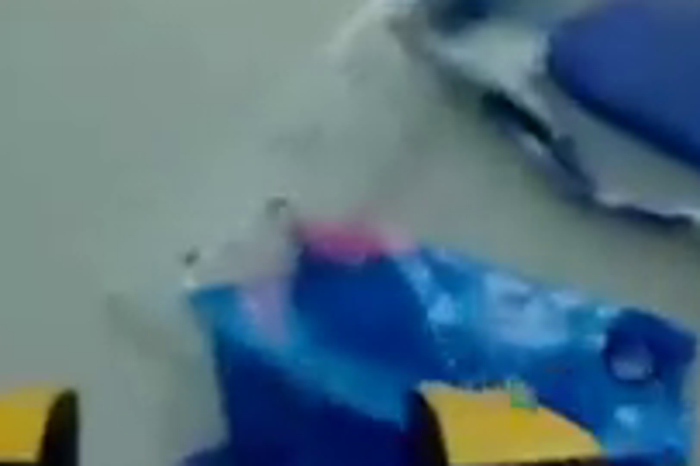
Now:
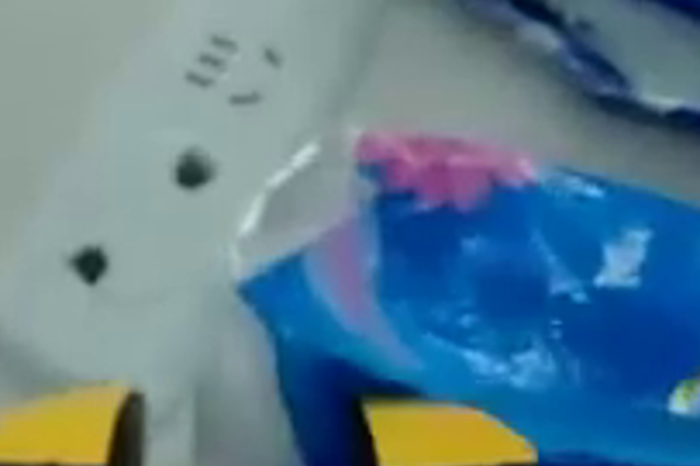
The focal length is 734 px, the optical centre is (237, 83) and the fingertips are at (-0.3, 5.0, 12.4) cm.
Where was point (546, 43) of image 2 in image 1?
[536, 151]
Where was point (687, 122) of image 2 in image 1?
[636, 217]
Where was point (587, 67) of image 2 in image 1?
[562, 170]
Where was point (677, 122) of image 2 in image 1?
[629, 217]
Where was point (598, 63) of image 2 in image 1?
[570, 168]
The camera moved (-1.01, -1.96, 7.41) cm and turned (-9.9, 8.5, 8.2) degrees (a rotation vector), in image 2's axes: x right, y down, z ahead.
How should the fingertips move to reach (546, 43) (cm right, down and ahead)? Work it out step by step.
Same point in image 1: (536, 151)
Lens distortion: large, but it has little effect on this depth
With the camera's turn undone = (536, 151) rotated by (9.9, -8.5, -8.2) degrees = (414, -10)
Parallax in x = 414 - 546 = -132 px
Pixels from centre = 414 - 237 = 177 px
Depth = (focal length * move right - pixels from centre * move ahead) / parallax = (734 * (-1.01) - 177 * 7.41) / (-132) = (-741.34 - 1311.57) / (-132) = -2052.91 / (-132) = 15.6 cm
Right of the camera ~ 7.0 cm
Down from the camera ~ -0.9 cm
Offset = (right, down, depth) - fingertips = (7.0, -0.9, 15.6) - (-0.3, 5.0, 12.4) = (7.3, -5.9, 3.2) cm
Would the fingertips close on that exact spot? no
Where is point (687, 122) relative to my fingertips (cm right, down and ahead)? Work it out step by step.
Same point in image 1: (636, 217)
Lens distortion: large, but it has little effect on this depth
With the camera's turn undone = (636, 217) rotated by (9.9, -8.5, -8.2) degrees = (507, 38)
Parallax in x = 507 - 687 = -180 px
Pixels from centre = 507 - 237 = 270 px
Depth = (focal length * move right - pixels from centre * move ahead) / parallax = (734 * (-1.01) - 270 * 7.41) / (-180) = (-741.34 - 2000.7) / (-180) = -2742.04 / (-180) = 15.2 cm
Right of the camera ~ 10.8 cm
Down from the camera ~ 0.9 cm
Offset = (right, down, depth) - fingertips = (10.8, 0.9, 15.2) - (-0.3, 5.0, 12.4) = (11.1, -4.1, 2.8) cm
Would the fingertips close on that exact spot? no
